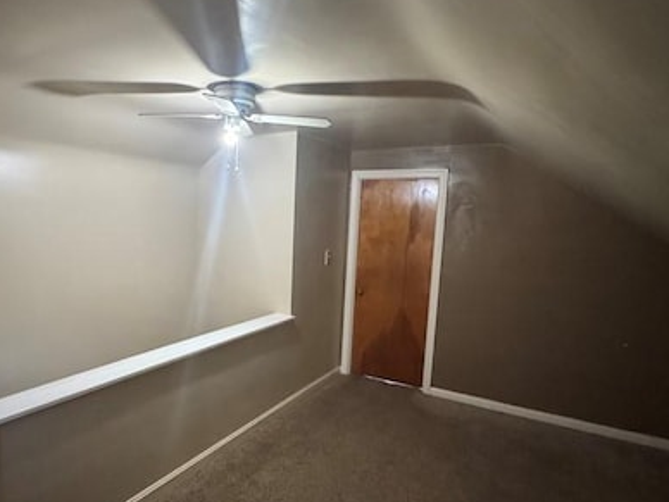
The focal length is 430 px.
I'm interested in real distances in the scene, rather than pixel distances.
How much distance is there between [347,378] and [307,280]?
1.16 meters

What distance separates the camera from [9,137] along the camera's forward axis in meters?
2.38

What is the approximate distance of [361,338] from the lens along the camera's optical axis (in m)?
4.25

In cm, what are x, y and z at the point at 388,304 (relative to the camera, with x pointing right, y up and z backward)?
(45, -51, -415)

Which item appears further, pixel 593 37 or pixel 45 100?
pixel 45 100

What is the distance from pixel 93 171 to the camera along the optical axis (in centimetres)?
297

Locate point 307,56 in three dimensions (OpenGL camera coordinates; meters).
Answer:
(-0.13, 0.74, -1.74)

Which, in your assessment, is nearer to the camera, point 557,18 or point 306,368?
point 557,18

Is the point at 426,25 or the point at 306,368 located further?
the point at 306,368

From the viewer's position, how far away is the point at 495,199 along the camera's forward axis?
3738 millimetres

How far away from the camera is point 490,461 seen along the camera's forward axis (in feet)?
9.70

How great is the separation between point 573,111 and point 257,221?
2.35 metres

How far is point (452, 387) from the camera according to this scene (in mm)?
3912

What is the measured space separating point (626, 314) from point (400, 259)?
161 cm

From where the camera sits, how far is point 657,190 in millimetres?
2069

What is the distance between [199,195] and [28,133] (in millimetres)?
1647

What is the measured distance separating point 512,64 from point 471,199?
239 centimetres

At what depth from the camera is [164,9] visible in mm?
1318

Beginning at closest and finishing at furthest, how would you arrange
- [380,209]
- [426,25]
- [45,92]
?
[426,25] < [45,92] < [380,209]

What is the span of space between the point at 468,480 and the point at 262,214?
2300mm

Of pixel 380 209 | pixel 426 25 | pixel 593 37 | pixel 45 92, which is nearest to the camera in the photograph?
pixel 593 37

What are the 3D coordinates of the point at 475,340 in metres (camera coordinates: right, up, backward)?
(1.10, -0.76, -3.82)

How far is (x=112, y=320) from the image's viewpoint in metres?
3.26
